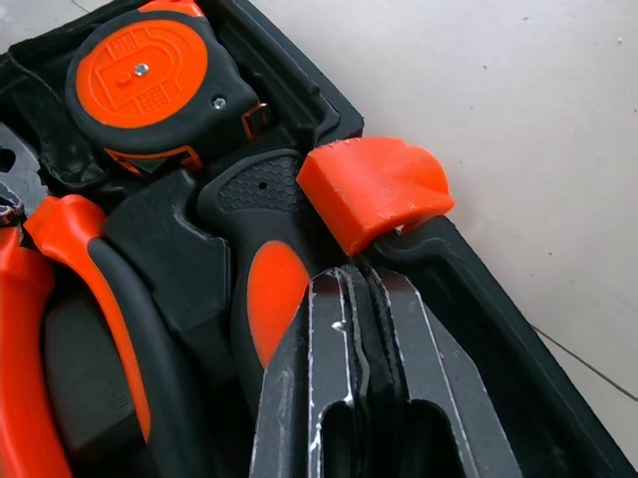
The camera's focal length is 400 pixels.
How far is the orange latch at pixel (374,189) located from the surface at (509,339), in cm? Use a full sentence.
The straight-line distance between the orange latch at pixel (374,189) and the surface at (509,339) is 5.0 cm.
What is the Euclidean distance between the surface at (328,231) and the surface at (343,136), in cm? Use a full sentence.
The vector from the surface at (328,231) to the surface at (343,136) has a length of 3.1 cm.
Distance of the surface at (372,334) from the lens, in cm? Use a full sentence.
The camera's distance to the surface at (372,334) comes out to 6.9 cm.
Between the surface at (343,136) and the surface at (509,339), which is nearer the lens? Use a full sentence.
The nearer to the camera, of the surface at (509,339) and the surface at (343,136), is the surface at (509,339).
Quick one: depth of the orange latch at pixel (374,189), in cm? Use a full sentence.
The camera's distance to the orange latch at pixel (374,189) comes out to 10.3 cm.
depth of the surface at (77,307)
(Unit: cm) Use a full sentence.
Looking through the camera, the surface at (77,307) is about 12.2 cm away.
